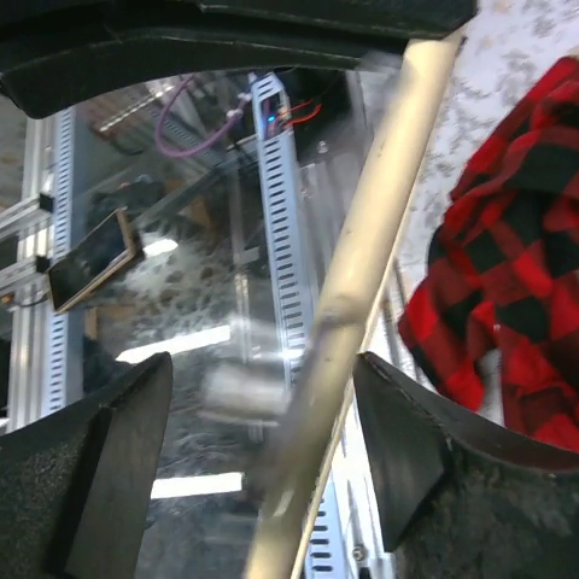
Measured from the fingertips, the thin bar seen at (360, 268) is 4.5 cm away.
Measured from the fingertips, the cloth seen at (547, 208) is 28.3 cm away.
